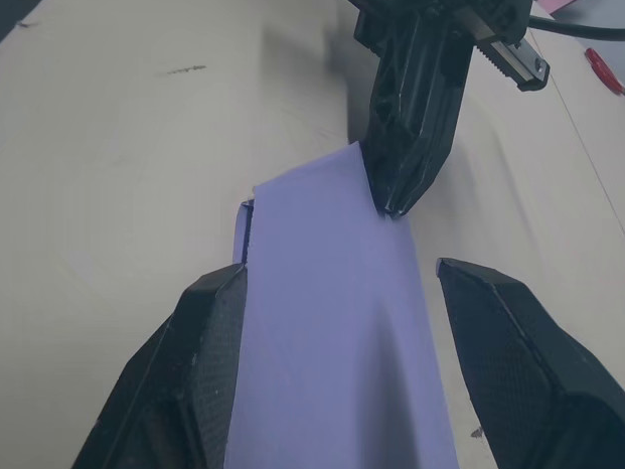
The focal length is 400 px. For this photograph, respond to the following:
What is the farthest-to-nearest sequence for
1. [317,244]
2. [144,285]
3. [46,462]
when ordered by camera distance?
[317,244]
[144,285]
[46,462]

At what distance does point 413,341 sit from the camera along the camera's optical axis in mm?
133

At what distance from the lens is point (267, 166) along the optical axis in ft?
0.46

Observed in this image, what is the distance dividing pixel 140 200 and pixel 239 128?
0.05m

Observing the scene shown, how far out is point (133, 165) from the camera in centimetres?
11.3

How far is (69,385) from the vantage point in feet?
0.27

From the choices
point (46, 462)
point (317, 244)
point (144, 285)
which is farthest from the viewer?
point (317, 244)

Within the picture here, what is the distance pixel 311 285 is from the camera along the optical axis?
0.12 metres

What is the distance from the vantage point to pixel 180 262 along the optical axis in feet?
0.35

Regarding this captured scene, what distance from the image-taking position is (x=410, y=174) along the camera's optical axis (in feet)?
0.49

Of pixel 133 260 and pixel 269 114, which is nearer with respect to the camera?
pixel 133 260

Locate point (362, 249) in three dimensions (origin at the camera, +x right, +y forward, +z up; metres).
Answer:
(0.018, 0.141, -0.005)

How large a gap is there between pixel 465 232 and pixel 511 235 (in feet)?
0.14

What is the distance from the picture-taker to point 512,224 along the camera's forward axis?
22.5cm

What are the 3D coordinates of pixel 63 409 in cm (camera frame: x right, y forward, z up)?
(-5.1, 8.0, -3.6)

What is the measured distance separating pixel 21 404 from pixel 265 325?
0.177 feet

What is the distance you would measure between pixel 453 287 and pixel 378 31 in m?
0.12

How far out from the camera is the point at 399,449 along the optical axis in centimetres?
11.0

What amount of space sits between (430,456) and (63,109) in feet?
0.47

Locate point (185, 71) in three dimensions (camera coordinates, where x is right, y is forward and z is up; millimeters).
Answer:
(-46, 141, 58)

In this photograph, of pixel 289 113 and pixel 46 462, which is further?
pixel 289 113

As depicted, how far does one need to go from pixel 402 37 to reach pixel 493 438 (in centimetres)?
13.2

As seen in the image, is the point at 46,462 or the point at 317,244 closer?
the point at 46,462
